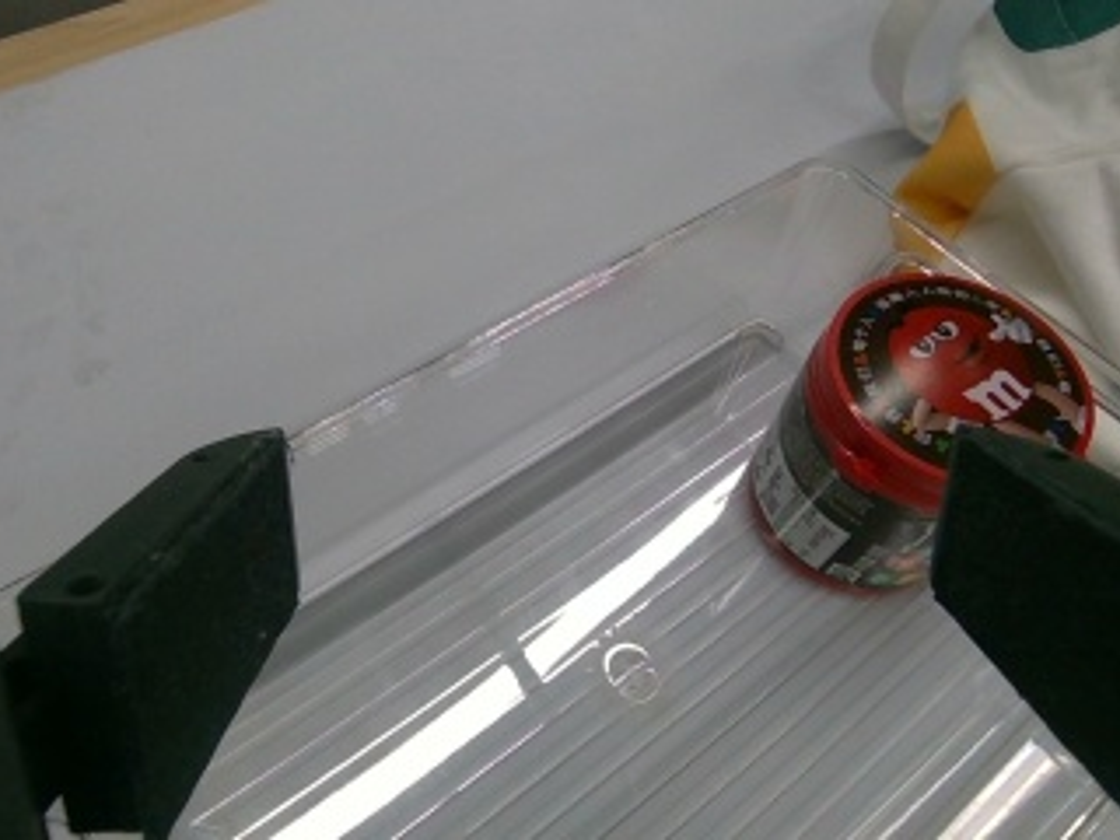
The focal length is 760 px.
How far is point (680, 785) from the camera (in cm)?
20.4
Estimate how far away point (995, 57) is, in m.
0.294
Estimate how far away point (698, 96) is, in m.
0.364
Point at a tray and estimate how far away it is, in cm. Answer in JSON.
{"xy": [561, 670], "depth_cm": 21.9}
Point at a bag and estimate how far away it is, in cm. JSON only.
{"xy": [1090, 176], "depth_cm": 22.8}
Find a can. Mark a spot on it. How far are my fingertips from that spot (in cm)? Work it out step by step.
Where the fingertips would meet: pixel (597, 470), depth: about 11.4 cm
Can: pixel (936, 358), depth: about 18.3 cm
Forward = object depth - fingertip depth = 18.3 - 11.4 = 6.9 cm
Right of the fingertips: about 8.8 cm
Down from the fingertips: about -2.2 cm
Distance = sqrt(forward^2 + right^2 + down^2) = sqrt(6.9^2 + 8.8^2 + (-2.2)^2) = 11.4 cm
